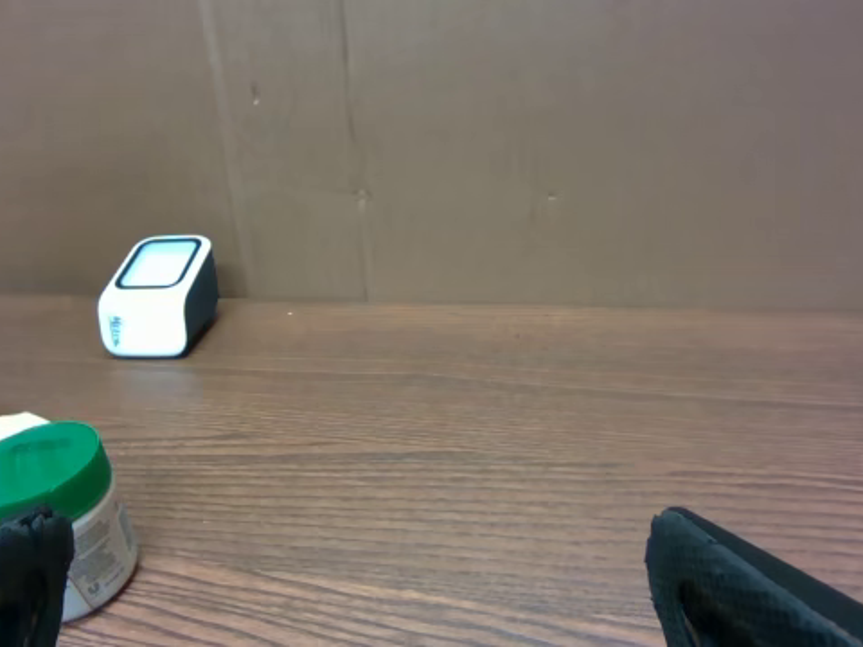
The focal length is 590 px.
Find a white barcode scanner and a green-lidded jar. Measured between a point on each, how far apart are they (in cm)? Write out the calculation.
White barcode scanner: at (157, 299), depth ≈ 54.9 cm
Green-lidded jar: at (45, 468), depth ≈ 28.5 cm
Difference in the image plane ≈ 10.2 cm
Depth difference = 54.9 - 28.5 = 26.4 cm
Total distance = sqrt(difference in the image plane^2 + depth difference^2) = sqrt(10.2^2 + 26.4^2) = 28.3 cm
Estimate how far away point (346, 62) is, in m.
0.557
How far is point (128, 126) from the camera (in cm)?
64.7
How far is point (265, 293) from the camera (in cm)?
69.4
